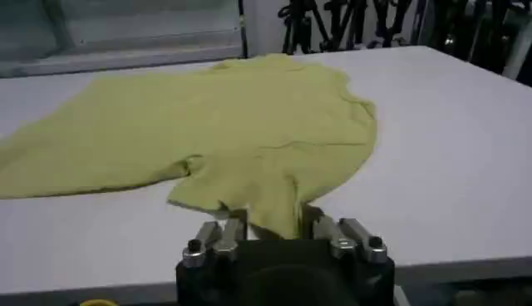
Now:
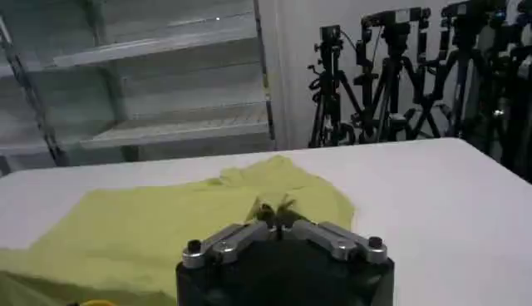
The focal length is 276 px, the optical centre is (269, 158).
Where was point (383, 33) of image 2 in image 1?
out of view
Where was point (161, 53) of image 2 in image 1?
out of view
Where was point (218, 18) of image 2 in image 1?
out of view
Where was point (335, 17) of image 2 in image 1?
out of view
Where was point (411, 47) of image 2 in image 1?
out of view
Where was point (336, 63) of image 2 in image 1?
out of view
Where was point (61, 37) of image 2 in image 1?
out of view
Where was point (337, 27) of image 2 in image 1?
out of view
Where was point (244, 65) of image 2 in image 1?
out of view
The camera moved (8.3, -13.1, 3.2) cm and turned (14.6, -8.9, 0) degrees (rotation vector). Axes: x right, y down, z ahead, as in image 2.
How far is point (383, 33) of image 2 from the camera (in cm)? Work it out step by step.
Same point in image 1: out of view, so can't triangulate
Depth by eye ~ 112.3 cm
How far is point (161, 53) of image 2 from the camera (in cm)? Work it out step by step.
Same point in image 1: out of view, so can't triangulate
Depth by eye ~ 142.3 cm
